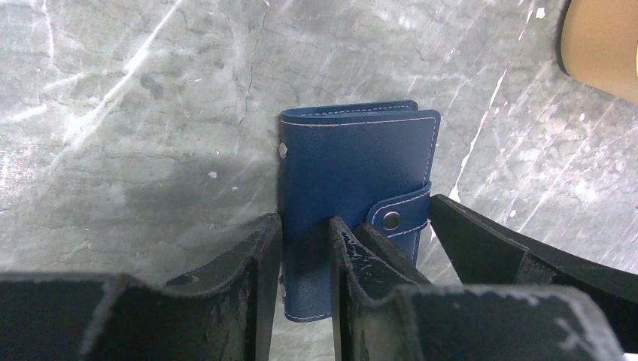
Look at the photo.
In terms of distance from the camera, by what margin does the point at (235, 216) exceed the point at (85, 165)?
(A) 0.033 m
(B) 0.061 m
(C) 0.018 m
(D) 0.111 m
A
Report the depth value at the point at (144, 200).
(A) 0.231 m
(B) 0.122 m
B
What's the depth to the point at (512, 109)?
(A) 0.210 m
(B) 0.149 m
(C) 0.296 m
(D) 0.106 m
A
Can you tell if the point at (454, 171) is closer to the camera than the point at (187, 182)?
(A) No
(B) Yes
A
